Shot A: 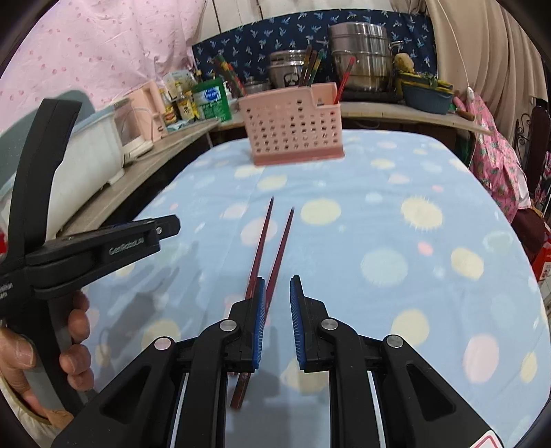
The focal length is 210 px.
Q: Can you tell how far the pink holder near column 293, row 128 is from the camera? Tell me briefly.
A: Estimated at 0.360 m.
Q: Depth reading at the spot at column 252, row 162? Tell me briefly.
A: Somewhere near 0.445 m.
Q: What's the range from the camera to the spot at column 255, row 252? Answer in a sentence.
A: It's roughly 0.243 m from the lens.
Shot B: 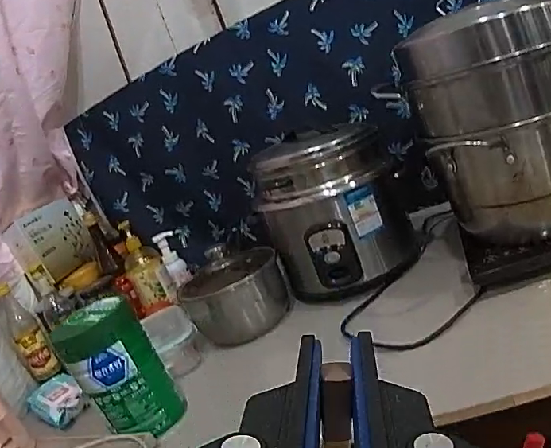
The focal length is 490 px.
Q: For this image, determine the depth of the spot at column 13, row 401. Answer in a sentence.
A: It's roughly 0.839 m from the lens.
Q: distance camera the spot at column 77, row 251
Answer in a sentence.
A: I'd say 1.116 m.
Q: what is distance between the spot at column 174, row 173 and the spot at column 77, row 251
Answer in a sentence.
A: That's roughly 0.299 m.
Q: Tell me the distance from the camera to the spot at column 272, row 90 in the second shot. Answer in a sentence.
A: It's 0.997 m away.
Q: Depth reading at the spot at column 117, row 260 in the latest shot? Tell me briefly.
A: Somewhere near 1.059 m.
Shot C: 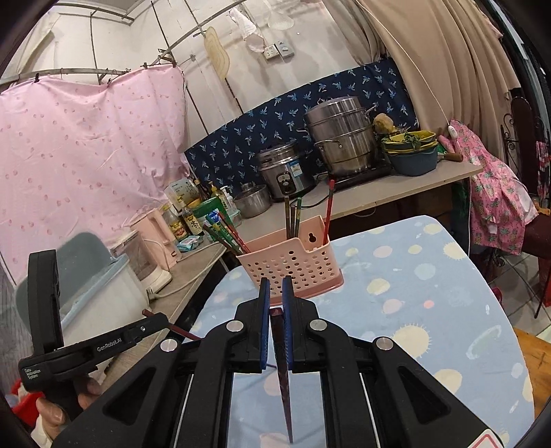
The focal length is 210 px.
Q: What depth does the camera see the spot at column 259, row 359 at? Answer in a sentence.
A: I'd estimate 0.066 m.
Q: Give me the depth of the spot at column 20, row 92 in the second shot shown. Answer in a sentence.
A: It's roughly 0.981 m from the lens.
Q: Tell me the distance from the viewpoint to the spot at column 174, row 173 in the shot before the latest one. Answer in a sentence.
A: The spot at column 174, row 173 in the shot before the latest one sits about 1.144 m away.
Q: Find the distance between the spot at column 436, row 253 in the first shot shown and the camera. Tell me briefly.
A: About 0.184 m from the camera.
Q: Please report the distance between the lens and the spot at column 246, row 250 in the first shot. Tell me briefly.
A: 0.248 m.
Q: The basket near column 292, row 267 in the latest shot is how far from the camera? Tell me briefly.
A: Roughly 0.420 m from the viewpoint.
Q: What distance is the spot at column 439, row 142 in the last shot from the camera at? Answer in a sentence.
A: The depth is 0.818 m.
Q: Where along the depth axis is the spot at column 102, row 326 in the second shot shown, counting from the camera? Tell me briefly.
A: Estimated at 0.595 m.
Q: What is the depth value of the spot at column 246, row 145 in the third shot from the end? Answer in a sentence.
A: It's roughly 0.550 m from the lens.
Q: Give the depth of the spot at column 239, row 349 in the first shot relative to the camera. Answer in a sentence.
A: It's roughly 0.069 m from the lens.
